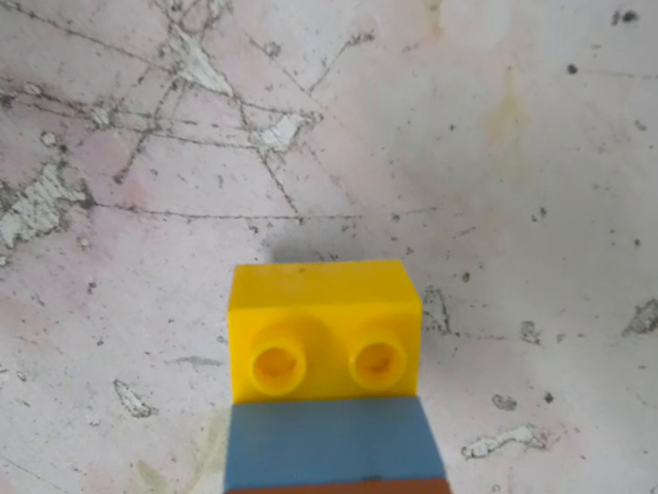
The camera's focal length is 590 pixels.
how much farther the point at x=344, y=112 is than the point at x=334, y=366 ... 45 mm
the point at x=379, y=419 distance from viewpoint ... 95 mm
the point at x=109, y=359/the point at x=251, y=114 closer to camera ... The point at x=251, y=114
the point at x=332, y=168 camera depth ... 149 mm
